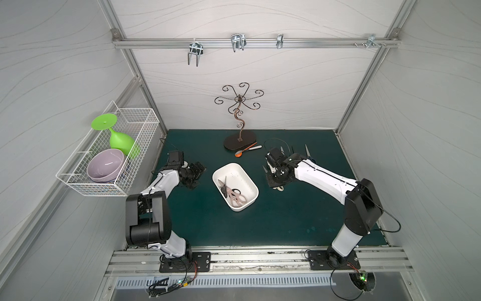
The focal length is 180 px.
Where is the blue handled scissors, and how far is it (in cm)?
(308, 154), 111.5 cm
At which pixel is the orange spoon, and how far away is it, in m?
(238, 154), 1.113 m
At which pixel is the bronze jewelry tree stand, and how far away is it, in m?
(242, 140), 1.165 m
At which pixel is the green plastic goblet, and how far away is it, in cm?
(125, 142), 64.2 cm
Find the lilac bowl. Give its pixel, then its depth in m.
(105, 164), 0.628 m
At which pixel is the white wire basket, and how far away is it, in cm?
(108, 159), 62.4 cm
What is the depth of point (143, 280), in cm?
71.9
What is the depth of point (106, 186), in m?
0.558
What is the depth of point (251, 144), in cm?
114.9
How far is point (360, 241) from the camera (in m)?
0.571
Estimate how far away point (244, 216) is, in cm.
88.7
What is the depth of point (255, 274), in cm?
73.2
